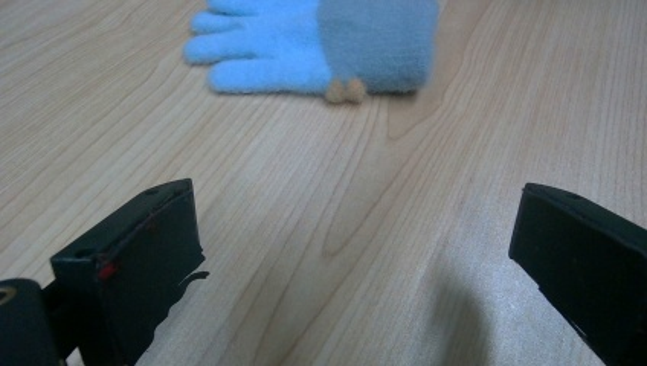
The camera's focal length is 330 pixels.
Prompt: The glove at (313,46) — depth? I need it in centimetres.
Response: About 16.1 centimetres from the camera.

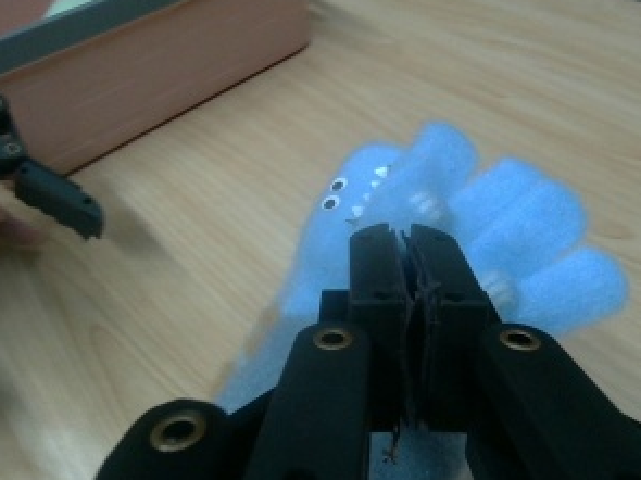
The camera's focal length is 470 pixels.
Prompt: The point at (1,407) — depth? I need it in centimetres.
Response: About 21.2 centimetres from the camera.

